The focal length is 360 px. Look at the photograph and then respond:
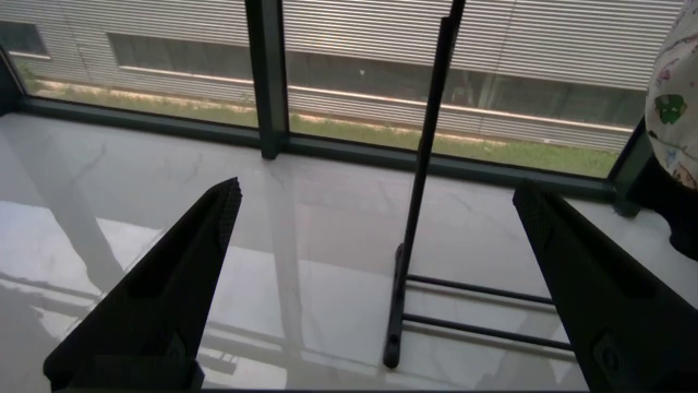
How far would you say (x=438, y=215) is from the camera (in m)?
1.192

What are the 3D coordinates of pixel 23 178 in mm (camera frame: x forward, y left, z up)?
(1145, 1045, 60)

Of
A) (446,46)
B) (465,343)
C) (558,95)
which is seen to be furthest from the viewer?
(558,95)

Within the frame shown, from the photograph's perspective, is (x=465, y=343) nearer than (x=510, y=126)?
Yes

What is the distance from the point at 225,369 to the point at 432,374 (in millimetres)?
448

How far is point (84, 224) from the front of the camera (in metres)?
1.005

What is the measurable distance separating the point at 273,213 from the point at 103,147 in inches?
29.19

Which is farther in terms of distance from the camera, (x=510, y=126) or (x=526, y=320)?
(x=510, y=126)

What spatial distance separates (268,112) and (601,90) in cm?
114.2

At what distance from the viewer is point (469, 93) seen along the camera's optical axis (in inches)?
51.05

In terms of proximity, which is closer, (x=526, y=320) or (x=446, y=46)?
(x=446, y=46)

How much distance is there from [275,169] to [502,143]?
865mm

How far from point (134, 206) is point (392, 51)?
0.994 metres

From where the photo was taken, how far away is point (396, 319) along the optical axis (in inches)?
33.61

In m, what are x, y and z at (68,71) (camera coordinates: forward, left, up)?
(1.524, 1.199, 0.540)

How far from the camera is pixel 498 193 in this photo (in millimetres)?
1298

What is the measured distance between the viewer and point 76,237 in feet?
3.157

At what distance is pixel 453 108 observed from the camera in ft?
4.376

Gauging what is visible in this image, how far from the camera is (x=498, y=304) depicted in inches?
37.25

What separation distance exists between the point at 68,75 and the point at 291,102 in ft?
3.273

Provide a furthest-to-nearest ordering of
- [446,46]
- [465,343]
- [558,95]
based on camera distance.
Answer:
[558,95] > [465,343] > [446,46]

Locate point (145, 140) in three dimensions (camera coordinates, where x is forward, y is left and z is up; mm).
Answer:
(1381, 782, 221)

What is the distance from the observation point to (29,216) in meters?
1.014
